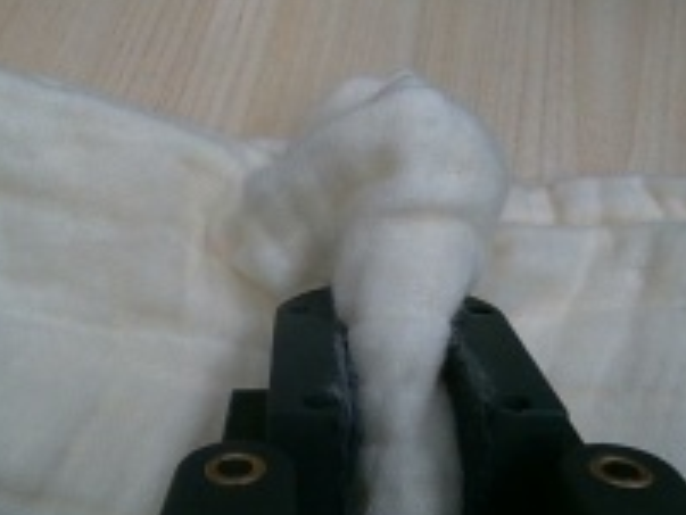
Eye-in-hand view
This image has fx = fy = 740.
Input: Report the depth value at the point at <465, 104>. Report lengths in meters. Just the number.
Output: 0.145
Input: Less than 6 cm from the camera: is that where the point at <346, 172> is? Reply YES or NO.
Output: NO.
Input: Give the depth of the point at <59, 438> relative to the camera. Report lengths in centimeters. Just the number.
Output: 8.7
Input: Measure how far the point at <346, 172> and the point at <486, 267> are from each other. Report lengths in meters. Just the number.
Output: 0.025
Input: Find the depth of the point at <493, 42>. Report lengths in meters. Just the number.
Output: 0.154
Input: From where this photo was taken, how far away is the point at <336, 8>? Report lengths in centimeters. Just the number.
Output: 15.1
